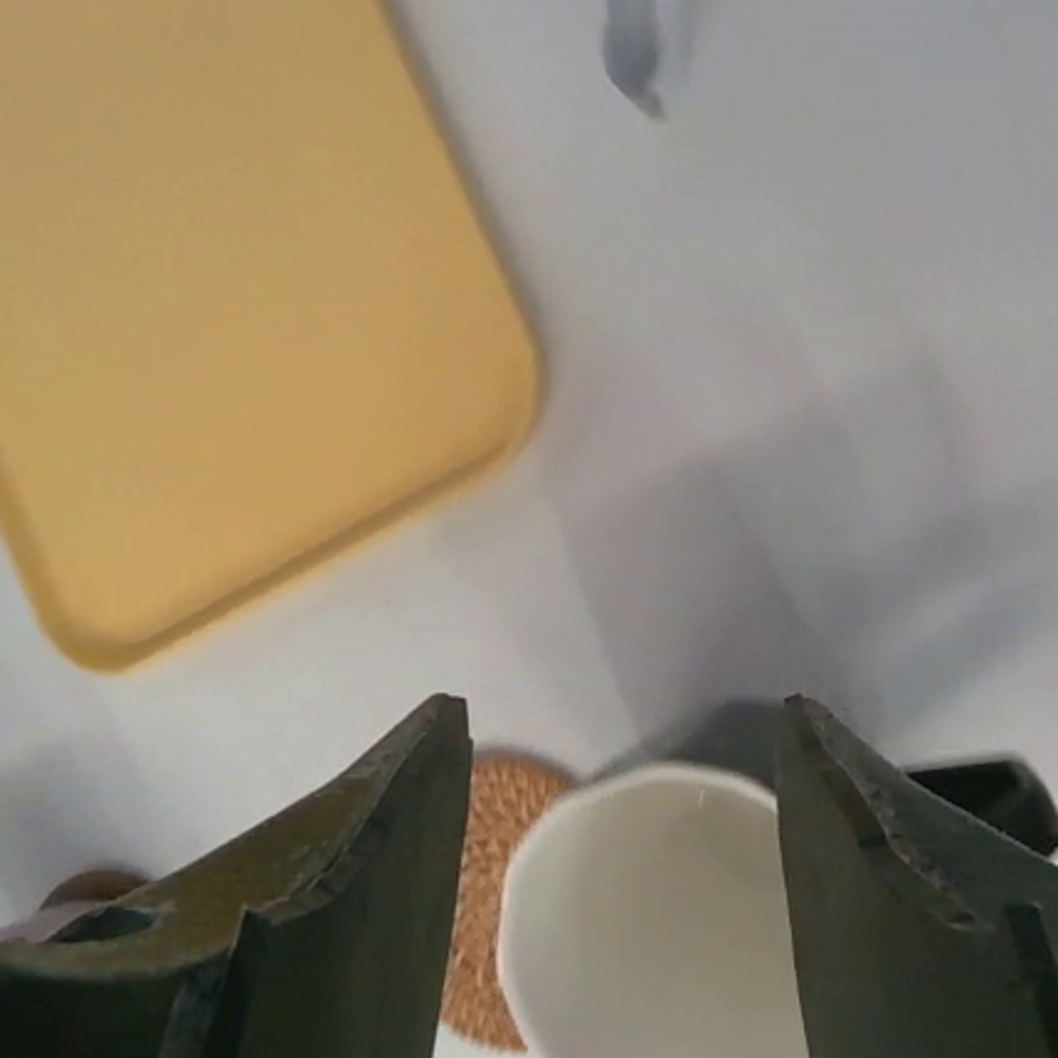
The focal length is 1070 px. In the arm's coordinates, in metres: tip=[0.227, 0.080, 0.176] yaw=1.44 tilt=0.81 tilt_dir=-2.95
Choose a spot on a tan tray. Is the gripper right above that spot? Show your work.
Tan tray: pixel (193, 265)
Spot straight below the gripper: (809, 576)
Error right in the image: about -0.211 m
Error up in the image: about 0.098 m
Image right, in the arm's axes = (cos(yaw), sin(yaw)) = (cos(1.44), sin(1.44)) = (0.130, 0.991)
Image up, in the arm's axes = (-sin(yaw), cos(yaw)) = (-0.991, 0.130)
Move = error right * image right + error up * image up = -0.211 * (0.130, 0.991) + 0.098 * (-0.991, 0.130) = (-0.125, -0.196) m
New position = tip + move = (0.227, 0.080) + (-0.125, -0.196) = (0.102, -0.116) m
Distance to move = sqrt((-0.125)^2 + (-0.196)^2) = 0.232 m
Lined up (within 0.02 m)? 0.232 >= 0.02, so no
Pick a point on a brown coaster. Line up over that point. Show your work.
Brown coaster: pixel (521, 783)
Spot straight below the gripper: (809, 576)
Error right in the image: about -0.090 m
Error up in the image: about -0.069 m
Image right, in the arm's axes = (cos(yaw), sin(yaw)) = (cos(1.44), sin(1.44)) = (0.130, 0.991)
Image up, in the arm's axes = (-sin(yaw), cos(yaw)) = (-0.991, 0.130)
Move = error right * image right + error up * image up = -0.090 * (0.130, 0.991) + (-0.069) * (-0.991, 0.130) = (0.057, -0.098) m
New position = tip + move = (0.227, 0.080) + (0.057, -0.098) = (0.284, -0.018) m
Distance to move = sqrt(0.057^2 + (-0.098)^2) = 0.113 m
Lined up to begin with (within 0.02 m)? 0.113 >= 0.02, so no
